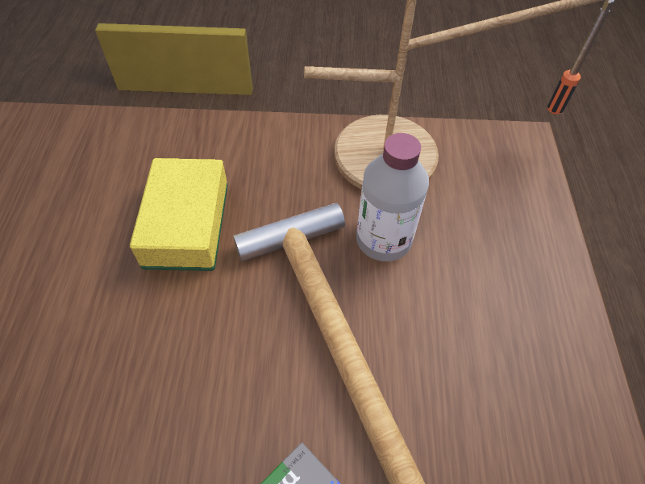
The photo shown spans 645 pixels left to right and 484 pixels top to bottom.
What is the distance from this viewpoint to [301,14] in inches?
90.69

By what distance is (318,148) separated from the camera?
604 mm

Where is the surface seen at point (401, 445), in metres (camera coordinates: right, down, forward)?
(0.061, 0.156, 0.398)

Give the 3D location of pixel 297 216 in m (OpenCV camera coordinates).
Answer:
(-0.025, -0.025, 0.517)

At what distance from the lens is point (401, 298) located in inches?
19.52

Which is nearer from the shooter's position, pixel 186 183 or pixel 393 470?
pixel 393 470

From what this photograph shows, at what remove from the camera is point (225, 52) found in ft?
6.04

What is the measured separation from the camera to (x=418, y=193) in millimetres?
444

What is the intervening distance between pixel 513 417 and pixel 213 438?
0.25m

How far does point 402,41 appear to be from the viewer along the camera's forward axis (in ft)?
1.54

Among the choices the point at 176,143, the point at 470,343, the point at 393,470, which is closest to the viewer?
the point at 393,470

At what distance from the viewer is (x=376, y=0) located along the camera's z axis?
2.38 metres

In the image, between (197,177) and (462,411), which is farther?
(197,177)

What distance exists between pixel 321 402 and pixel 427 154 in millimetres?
300

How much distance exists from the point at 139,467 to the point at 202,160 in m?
0.29

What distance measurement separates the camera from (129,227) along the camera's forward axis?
21.13 inches

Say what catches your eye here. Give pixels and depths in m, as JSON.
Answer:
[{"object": "sponge", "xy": [181, 215], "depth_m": 0.495}, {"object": "bottle", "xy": [392, 199], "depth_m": 0.441}]

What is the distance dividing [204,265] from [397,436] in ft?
0.77
